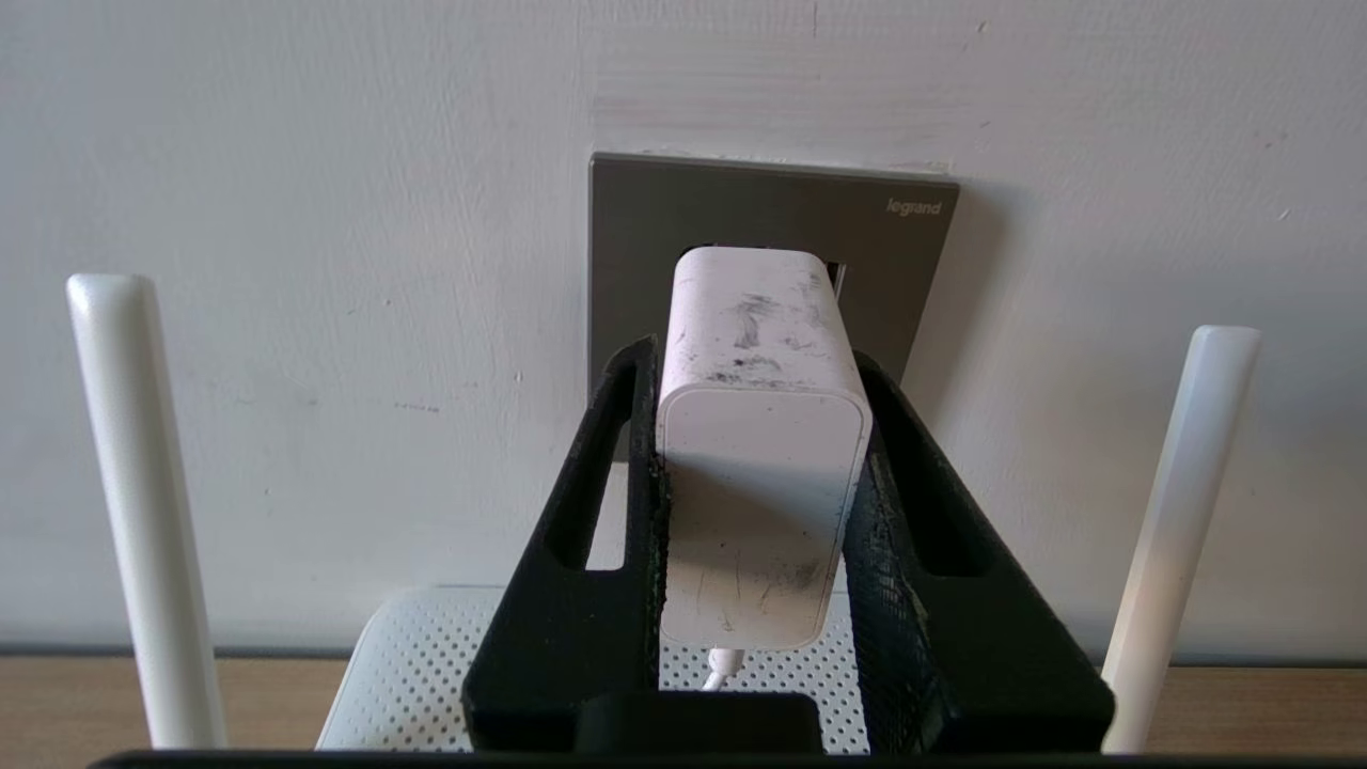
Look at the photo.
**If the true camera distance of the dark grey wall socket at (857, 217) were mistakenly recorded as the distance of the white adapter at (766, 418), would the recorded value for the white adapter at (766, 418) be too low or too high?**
Too high

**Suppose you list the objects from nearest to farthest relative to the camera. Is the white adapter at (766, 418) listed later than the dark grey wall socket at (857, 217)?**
No

